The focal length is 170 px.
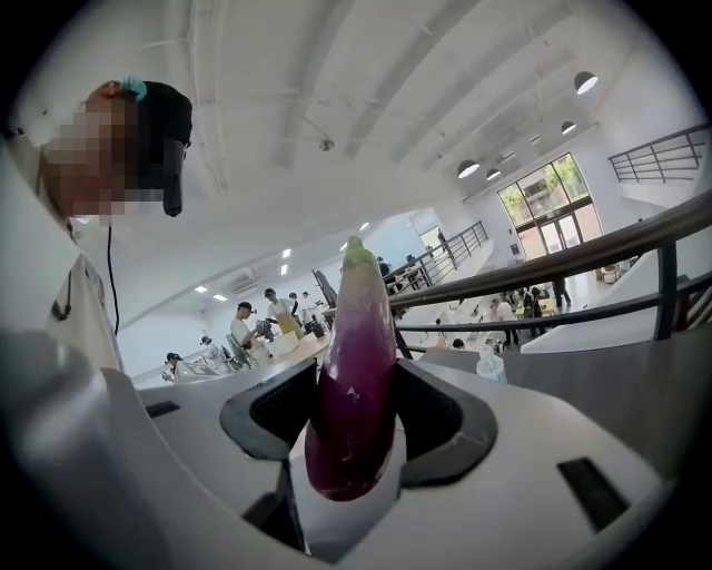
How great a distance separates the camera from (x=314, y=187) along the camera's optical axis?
9.222 feet

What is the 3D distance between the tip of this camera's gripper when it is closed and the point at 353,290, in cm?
4.7

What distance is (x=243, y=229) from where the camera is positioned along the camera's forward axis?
2186 mm

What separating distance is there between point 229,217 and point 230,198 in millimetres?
334

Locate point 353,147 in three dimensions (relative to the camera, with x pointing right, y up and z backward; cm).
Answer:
(-4.6, 270.2, -291.6)

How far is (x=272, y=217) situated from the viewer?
2.405 metres

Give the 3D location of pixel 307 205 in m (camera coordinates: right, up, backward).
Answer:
(-0.824, 1.287, -2.706)

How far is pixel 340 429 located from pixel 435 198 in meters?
5.519

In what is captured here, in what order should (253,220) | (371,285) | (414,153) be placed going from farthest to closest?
(414,153) > (253,220) > (371,285)

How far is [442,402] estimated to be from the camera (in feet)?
0.214

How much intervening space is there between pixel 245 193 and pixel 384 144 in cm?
296.4

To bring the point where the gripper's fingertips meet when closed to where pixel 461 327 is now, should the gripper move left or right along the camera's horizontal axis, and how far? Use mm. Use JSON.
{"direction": "right", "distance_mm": 517}

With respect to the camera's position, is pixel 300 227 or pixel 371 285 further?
pixel 300 227

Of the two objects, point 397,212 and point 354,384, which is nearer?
point 354,384

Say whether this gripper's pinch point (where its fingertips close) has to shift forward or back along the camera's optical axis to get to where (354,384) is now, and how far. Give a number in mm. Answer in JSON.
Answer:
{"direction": "back", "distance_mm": 19}

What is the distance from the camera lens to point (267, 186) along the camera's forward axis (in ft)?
7.966

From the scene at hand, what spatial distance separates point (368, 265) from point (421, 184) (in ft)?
17.073

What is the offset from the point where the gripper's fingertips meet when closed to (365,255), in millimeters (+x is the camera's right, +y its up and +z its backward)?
(14, 71, -15)

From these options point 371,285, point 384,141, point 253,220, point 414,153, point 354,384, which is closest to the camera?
point 354,384

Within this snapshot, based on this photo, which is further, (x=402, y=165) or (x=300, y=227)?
(x=402, y=165)

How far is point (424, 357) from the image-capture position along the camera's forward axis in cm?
71.9

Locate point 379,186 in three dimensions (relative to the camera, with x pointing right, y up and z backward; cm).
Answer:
(55.4, 212.6, -351.8)

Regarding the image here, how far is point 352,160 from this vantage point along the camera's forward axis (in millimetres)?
3273

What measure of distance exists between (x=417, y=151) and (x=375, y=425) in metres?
4.960

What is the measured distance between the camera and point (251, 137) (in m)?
1.672

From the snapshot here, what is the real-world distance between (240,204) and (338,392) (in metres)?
3.031

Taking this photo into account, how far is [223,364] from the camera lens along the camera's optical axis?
3.508 metres
